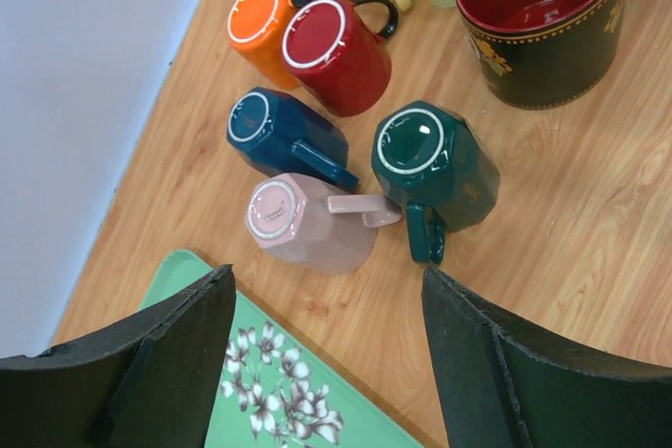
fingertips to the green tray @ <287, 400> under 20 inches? Yes.
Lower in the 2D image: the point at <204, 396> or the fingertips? In the 2D image, the point at <204, 396> appears lower than the fingertips.
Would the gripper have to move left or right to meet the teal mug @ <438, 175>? Easy: right.
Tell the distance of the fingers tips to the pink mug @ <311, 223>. I estimate 6.6 inches.
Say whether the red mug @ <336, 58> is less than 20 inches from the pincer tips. Yes.
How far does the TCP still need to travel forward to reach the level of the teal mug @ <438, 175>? It's 4.4 inches.
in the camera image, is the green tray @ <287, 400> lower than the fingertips Yes.
